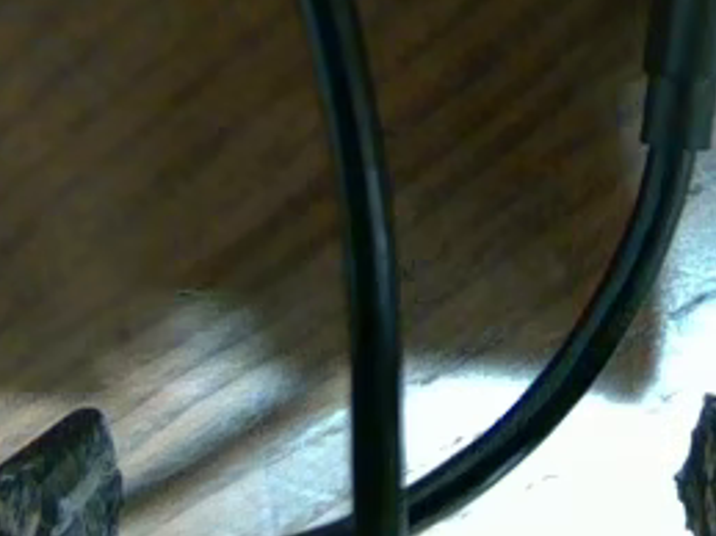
The distance from the camera to the point at column 81, row 338 is 0.108 meters.
Measured from the camera, the point at column 305, row 335 is 0.107 meters away.
The point at column 172, row 324 appears at a camera distance of 0.107 meters.
